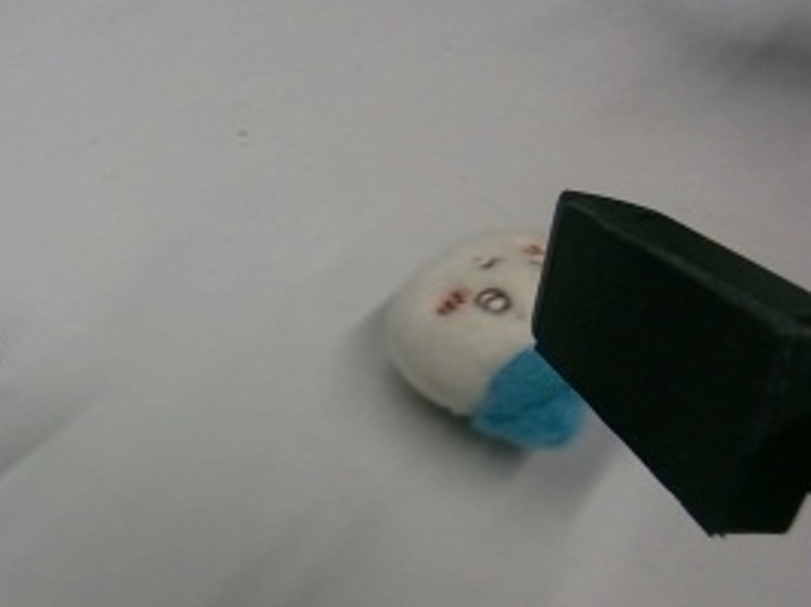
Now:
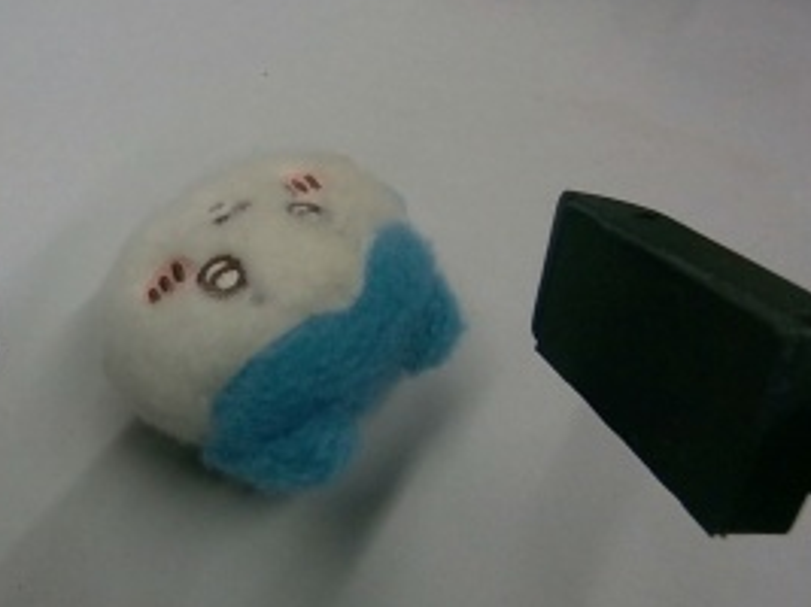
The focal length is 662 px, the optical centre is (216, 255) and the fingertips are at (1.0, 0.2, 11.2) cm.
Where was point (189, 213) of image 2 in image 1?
[458, 262]
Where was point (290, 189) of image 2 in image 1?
[528, 252]
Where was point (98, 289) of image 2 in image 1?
[380, 306]
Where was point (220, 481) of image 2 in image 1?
[480, 438]
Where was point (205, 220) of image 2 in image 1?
[473, 266]
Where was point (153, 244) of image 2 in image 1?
[436, 279]
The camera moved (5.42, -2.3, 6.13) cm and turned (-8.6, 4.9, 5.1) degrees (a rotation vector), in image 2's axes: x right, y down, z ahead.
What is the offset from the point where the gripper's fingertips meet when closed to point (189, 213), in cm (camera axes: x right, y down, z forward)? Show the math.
Match in image 1: (458, 262)
Lens distortion: small
Corrected for the turn = (458, 262) rotated by (8.6, -4.9, -5.1) degrees = (393, 144)
Parallax in x = 393 - 189 = 204 px
Pixels from centre = 393 - 216 = 177 px
Depth = (focal length × move right - pixels from centre × move ahead) / parallax = (662 × 5.42 - 177 × 6.13) / 204 = (3588.04 - 1085.01) / 204 = 2503.03 / 204 = 12.3 cm
Right of the camera = (x - centre x) × depth / focal length = (189 - 216) × 12.3 / 662 = -0.5 cm
Down from the camera = (y - centre y) × depth / focal length = (213 - 255) × 12.3 / 662 = -0.8 cm
Offset = (right, down, depth) - fingertips = (-0.5, -0.8, 12.3) - (1.0, 0.2, 11.2) = (-1.5, -1.0, 1.1) cm
Between the fingers? maybe
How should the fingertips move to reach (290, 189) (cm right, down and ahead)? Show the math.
Match in image 1: (528, 252)
Lens distortion: small
Corrected for the turn = (528, 252) rotated by (8.6, -4.9, -5.1) degrees = (460, 129)
Parallax in x = 460 - 290 = 170 px
Pixels from centre = 460 - 216 = 244 px
Depth = (focal length × move right - pixels from centre × move ahead) / parallax = (662 × 5.42 - 244 × 6.13) / 170 = (3588.04 - 1495.72) / 170 = 2092.32 / 170 = 12.3 cm
Right of the camera = (x - centre x) × depth / focal length = (290 - 216) × 12.3 / 662 = 1.4 cm
Down from the camera = (y - centre y) × depth / focal length = (189 - 255) × 12.3 / 662 = -1.2 cm
Offset = (right, down, depth) - fingertips = (1.4, -1.2, 12.3) - (1.0, 0.2, 11.2) = (0.4, -1.4, 1.1) cm
Between the fingers? no
